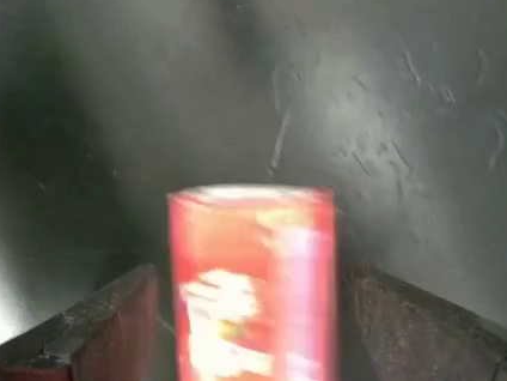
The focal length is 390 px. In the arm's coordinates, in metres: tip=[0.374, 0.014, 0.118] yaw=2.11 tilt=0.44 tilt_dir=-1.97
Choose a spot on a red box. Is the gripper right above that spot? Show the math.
Red box: pixel (251, 303)
Where the gripper would land: (256, 280)
Error right in the image ≈ 0.001 m
Error up in the image ≈ -0.005 m
Image right, in the arm's axes = (cos(yaw), sin(yaw)) = (cos(2.11), sin(2.11)) = (-0.513, 0.858)
Image up, in the arm's axes = (-sin(yaw), cos(yaw)) = (-0.858, -0.513)
Move = error right · image right + error up · image up = 0.001 · (-0.513, 0.858) + (-0.005) · (-0.858, -0.513) = (0.004, 0.003) m
New position = tip + move = (0.374, 0.014) + (0.004, 0.003) = (0.378, 0.017) m
Distance to move = √(0.004² + 0.003²) = 0.005 m
Lined up (within 0.02 m)? 0.005 < 0.02, so yes
